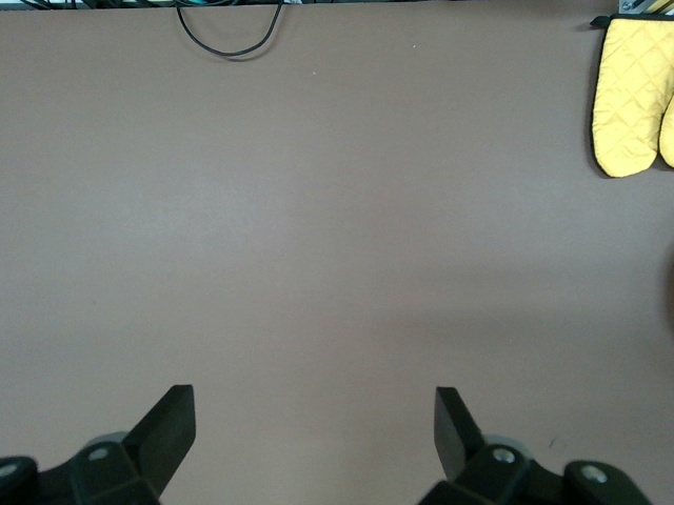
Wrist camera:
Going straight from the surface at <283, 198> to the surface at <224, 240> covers 11.2cm.
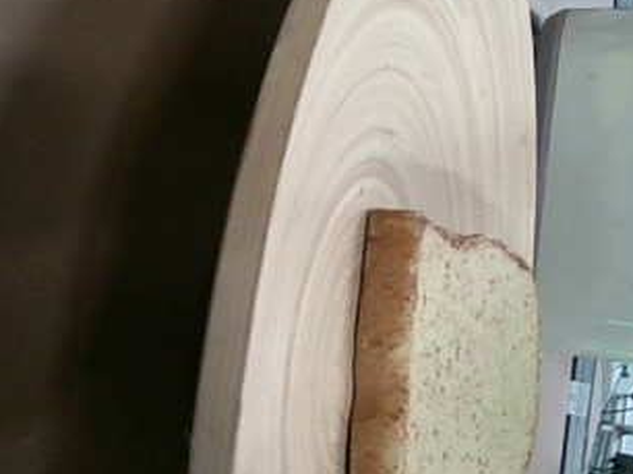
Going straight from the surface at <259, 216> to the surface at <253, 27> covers 9.4cm.
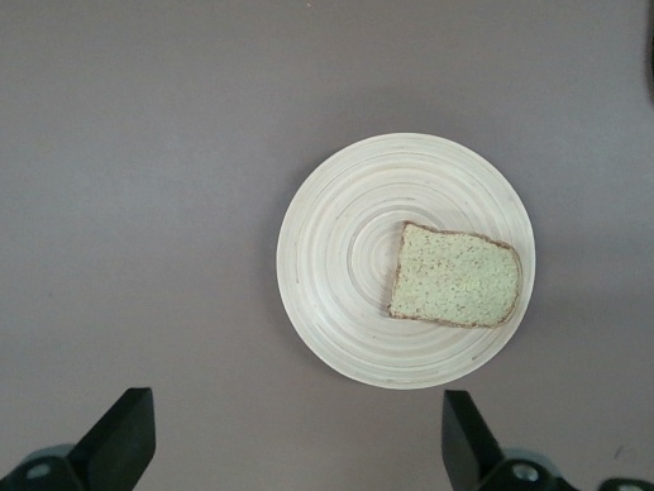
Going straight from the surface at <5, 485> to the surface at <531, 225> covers 60.7cm.
